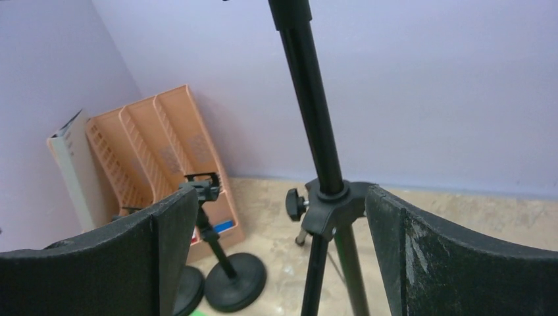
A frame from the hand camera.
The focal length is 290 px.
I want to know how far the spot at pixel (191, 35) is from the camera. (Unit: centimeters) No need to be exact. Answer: 67 centimeters
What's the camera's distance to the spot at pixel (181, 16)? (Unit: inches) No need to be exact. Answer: 26 inches
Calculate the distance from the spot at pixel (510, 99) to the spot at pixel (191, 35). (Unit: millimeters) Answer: 648 millimeters
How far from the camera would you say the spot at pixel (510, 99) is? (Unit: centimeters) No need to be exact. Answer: 45 centimeters
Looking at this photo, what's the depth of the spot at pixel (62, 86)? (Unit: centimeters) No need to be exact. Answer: 68 centimeters
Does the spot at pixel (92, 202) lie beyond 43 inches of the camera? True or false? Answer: False
